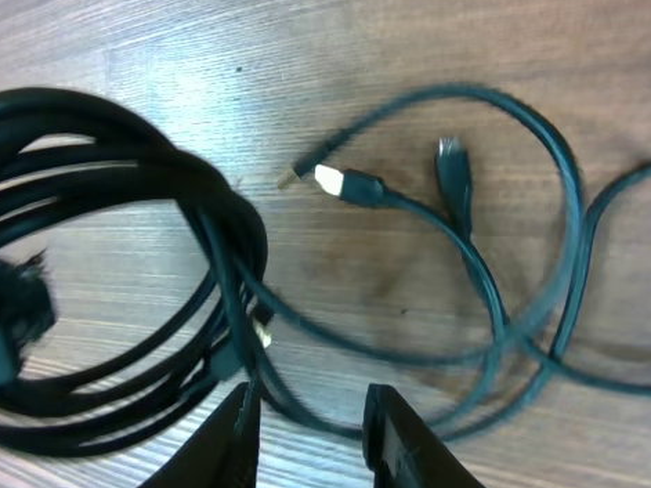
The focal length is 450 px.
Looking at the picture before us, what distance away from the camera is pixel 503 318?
208 mm

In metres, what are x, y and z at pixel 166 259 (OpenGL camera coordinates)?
(-0.101, -0.010, -0.283)

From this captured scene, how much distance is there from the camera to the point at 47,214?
0.11 m

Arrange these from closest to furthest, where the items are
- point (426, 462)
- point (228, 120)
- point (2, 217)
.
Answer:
point (426, 462) → point (2, 217) → point (228, 120)

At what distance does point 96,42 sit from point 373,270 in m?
0.24

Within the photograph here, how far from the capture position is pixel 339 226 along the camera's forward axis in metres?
0.24

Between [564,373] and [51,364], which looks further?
[51,364]

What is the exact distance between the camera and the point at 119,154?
11.5 centimetres

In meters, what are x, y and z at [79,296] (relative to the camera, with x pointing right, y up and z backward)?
(-0.176, -0.038, -0.316)

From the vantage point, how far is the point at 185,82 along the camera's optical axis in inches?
10.60

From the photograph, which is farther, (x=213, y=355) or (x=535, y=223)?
(x=535, y=223)

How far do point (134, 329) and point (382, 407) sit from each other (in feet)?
0.84

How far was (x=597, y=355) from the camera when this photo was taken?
0.20 m

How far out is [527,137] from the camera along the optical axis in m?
0.20

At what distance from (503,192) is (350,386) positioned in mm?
125

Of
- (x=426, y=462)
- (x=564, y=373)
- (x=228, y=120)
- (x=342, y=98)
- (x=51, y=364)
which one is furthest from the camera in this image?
(x=51, y=364)

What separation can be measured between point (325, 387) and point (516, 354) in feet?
0.33

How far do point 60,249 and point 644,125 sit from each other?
0.35 metres

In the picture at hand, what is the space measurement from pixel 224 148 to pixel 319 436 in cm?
17.2

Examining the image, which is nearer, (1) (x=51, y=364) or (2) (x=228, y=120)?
(2) (x=228, y=120)

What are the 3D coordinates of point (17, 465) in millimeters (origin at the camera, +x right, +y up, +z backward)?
(-250, -179, -356)

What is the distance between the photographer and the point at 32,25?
12.55 inches

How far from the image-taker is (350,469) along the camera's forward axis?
243 millimetres
